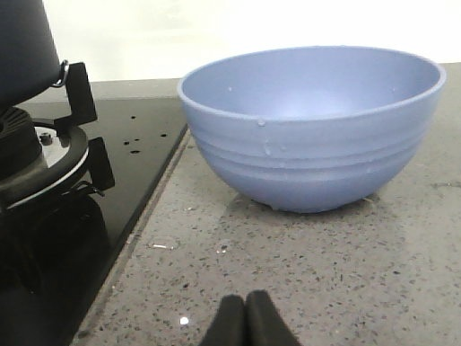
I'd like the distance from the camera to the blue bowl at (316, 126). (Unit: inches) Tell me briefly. The scene depth at the blue bowl is 7.5 in.
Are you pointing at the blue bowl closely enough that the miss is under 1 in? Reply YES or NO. NO
